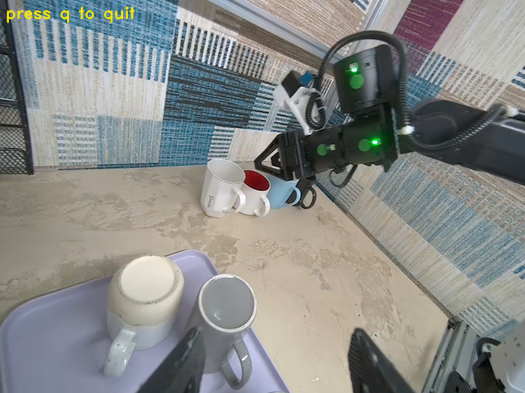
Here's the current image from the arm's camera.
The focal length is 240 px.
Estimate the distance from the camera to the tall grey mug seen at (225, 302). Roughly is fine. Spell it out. Thirty centimetres.
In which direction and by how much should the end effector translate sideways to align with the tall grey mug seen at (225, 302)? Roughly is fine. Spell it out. Left six centimetres.
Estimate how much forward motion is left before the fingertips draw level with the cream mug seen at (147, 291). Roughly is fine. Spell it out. Sixteen centimetres.
